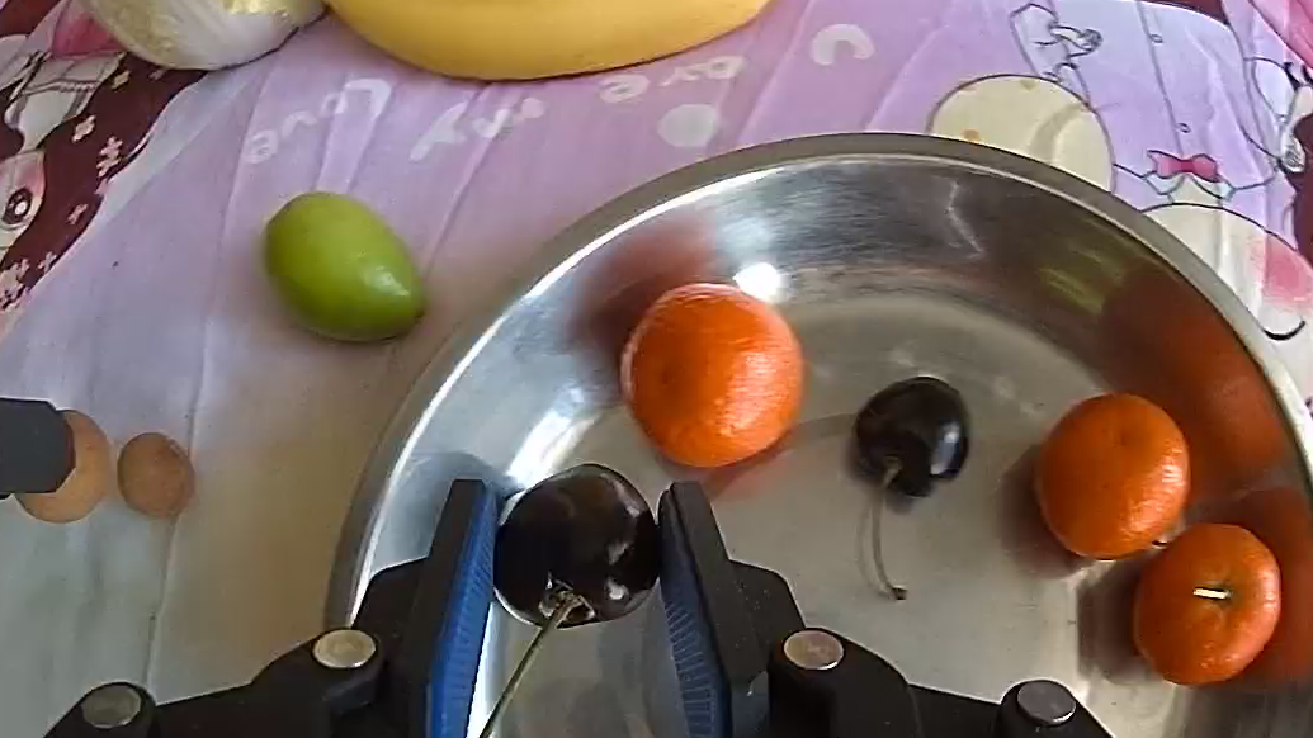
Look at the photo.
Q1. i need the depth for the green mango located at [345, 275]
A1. 20.4 centimetres

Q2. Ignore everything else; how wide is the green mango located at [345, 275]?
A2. 3.8 centimetres

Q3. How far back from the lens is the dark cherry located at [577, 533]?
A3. 11.4 centimetres

